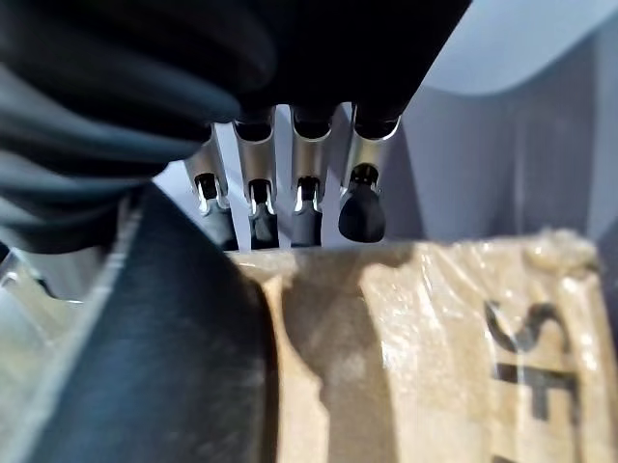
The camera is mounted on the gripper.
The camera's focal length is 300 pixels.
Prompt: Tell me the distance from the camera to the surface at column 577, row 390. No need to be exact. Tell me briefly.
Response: The surface at column 577, row 390 sits about 0.10 m away.

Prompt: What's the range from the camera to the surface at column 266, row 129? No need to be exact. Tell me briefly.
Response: I'd estimate 0.13 m.

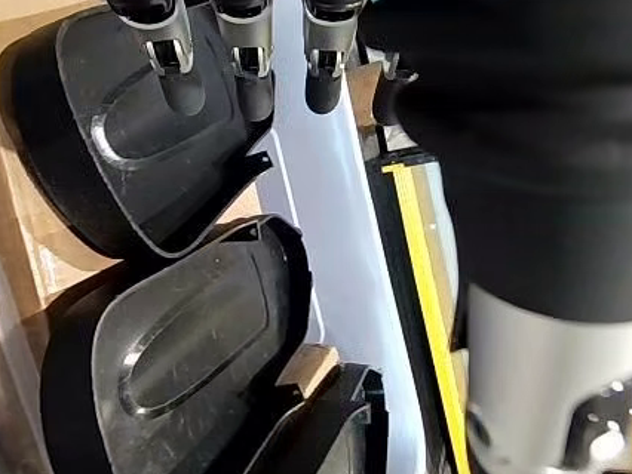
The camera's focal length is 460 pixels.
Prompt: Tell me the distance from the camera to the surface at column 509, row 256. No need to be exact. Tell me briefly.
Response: The surface at column 509, row 256 sits about 0.06 m away.

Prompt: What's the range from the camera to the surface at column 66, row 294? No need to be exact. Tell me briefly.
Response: I'd estimate 0.25 m.

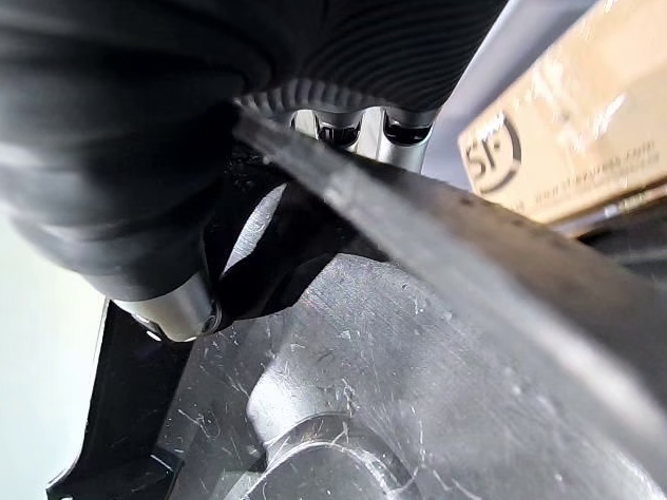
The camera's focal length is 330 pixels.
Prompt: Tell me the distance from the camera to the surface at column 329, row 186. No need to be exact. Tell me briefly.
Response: The surface at column 329, row 186 sits about 0.09 m away.

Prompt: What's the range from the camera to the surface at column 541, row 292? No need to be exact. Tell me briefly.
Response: I'd estimate 0.07 m.

